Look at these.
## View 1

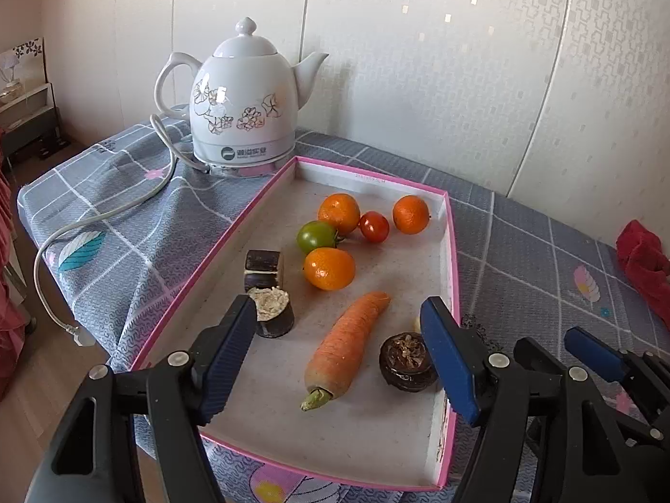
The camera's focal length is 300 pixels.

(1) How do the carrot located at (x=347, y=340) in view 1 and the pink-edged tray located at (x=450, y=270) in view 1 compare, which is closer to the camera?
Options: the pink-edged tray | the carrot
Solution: the carrot
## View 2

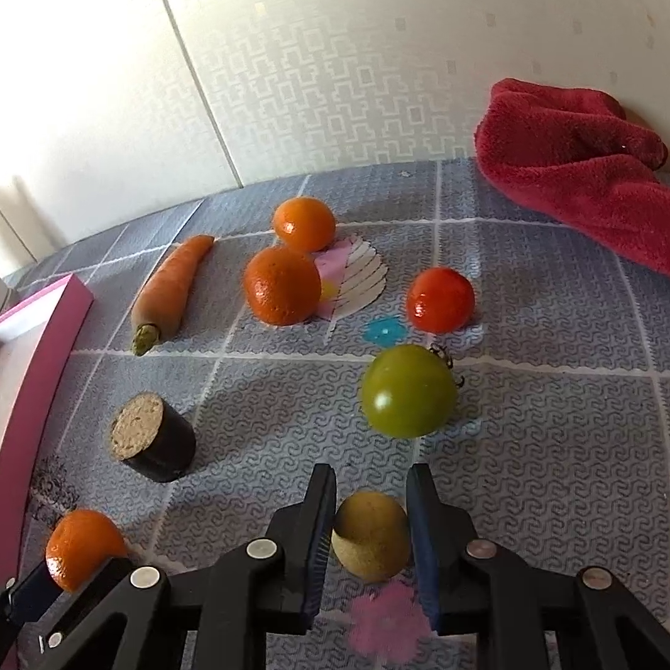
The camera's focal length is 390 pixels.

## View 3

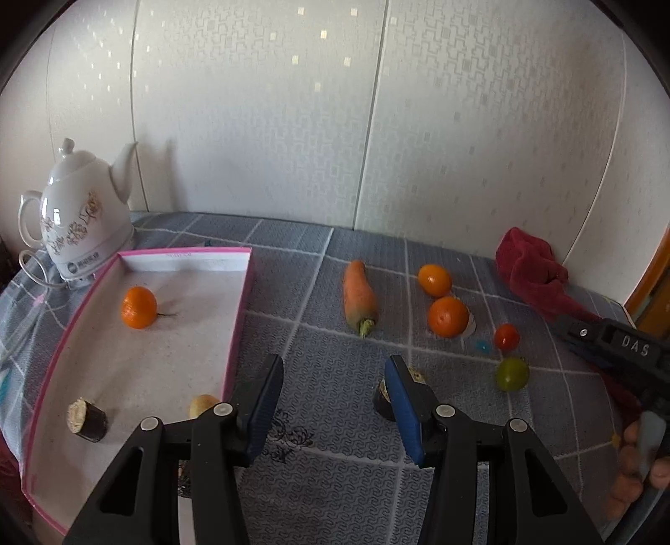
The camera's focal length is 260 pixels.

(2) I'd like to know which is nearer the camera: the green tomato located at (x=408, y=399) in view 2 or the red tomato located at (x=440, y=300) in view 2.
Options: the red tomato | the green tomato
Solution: the green tomato
